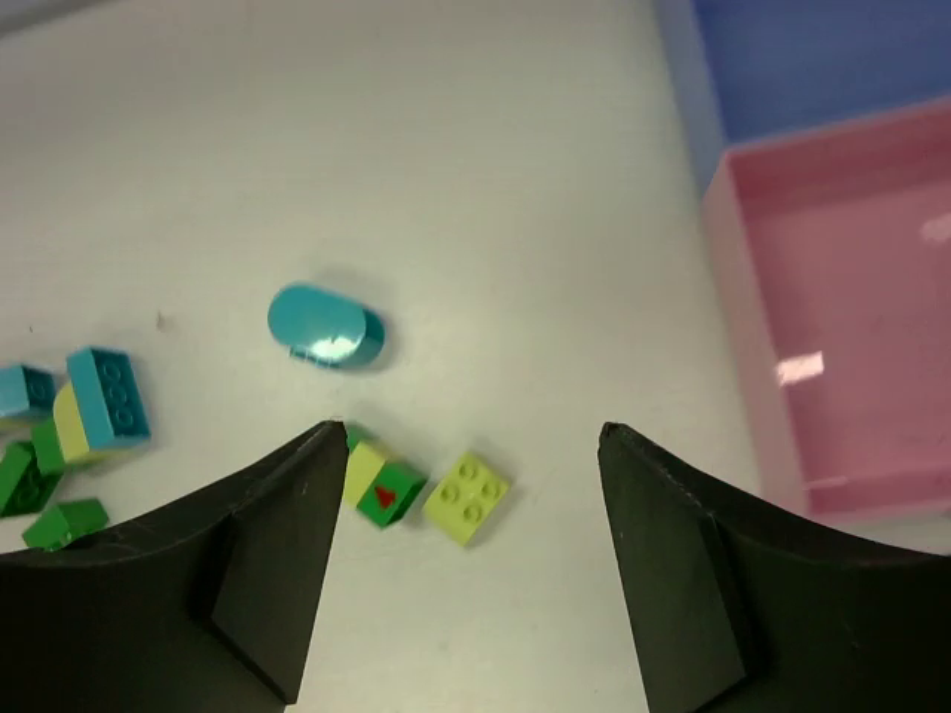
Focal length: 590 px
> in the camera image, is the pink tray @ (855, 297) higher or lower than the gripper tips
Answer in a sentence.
In the camera image, the pink tray @ (855, 297) appears higher than the gripper tips.
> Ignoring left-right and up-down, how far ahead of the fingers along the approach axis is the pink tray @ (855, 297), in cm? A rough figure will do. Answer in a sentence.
Along the gripper's pointing direction, the pink tray @ (855, 297) lies ahead of the fingertips by 14 cm.
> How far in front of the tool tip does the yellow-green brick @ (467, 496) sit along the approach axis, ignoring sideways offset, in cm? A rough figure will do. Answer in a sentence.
Along the gripper's pointing direction, the yellow-green brick @ (467, 496) lies ahead of the fingertips by 7 cm.
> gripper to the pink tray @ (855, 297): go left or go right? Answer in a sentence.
Horizontally, the pink tray @ (855, 297) is offset from the gripper to the right.
